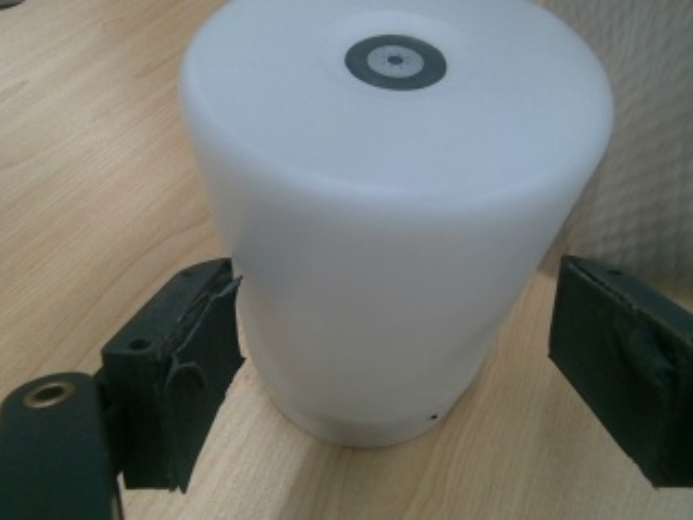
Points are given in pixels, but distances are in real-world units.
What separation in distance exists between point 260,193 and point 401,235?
2.5 centimetres

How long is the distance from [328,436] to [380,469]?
0.021 metres

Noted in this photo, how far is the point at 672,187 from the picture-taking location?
0.336 feet

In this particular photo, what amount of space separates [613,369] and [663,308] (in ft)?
0.044

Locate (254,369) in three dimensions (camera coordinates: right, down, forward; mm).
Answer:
(-34, 41, 176)

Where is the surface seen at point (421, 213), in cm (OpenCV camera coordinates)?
(1.2, -0.7, 7.5)

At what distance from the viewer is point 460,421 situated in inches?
6.63

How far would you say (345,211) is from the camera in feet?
0.249

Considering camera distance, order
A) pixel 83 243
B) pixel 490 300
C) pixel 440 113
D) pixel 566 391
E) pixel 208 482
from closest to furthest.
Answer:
pixel 440 113 < pixel 490 300 < pixel 208 482 < pixel 566 391 < pixel 83 243

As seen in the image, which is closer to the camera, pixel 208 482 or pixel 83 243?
pixel 208 482

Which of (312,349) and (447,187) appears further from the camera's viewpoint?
(312,349)

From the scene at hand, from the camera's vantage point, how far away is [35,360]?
0.577 feet

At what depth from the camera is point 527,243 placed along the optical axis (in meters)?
0.084

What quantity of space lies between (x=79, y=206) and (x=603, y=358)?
0.225 metres

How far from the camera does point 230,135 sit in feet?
0.265

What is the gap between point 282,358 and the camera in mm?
114

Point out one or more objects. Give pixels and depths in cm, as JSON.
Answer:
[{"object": "white cylinder", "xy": [375, 217], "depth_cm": 7.5}]

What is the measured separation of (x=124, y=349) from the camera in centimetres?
6.6
